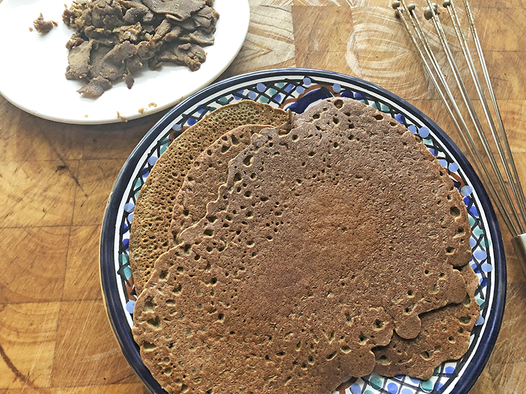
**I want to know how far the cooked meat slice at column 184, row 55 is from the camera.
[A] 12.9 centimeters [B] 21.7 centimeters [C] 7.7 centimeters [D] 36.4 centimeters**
[D]

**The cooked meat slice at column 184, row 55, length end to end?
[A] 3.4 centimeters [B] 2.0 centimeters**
[A]

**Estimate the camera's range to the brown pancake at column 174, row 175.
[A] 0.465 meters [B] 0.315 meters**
[B]

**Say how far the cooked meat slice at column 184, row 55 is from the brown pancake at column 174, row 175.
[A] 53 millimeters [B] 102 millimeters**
[B]

